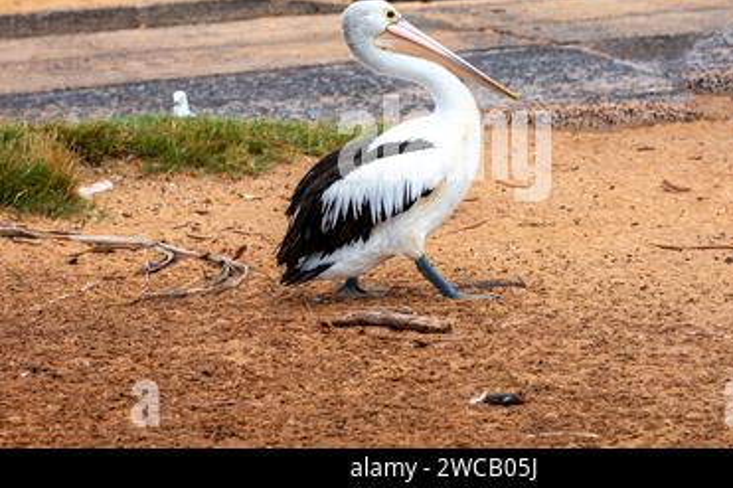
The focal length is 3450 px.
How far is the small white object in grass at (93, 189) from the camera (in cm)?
1460.9
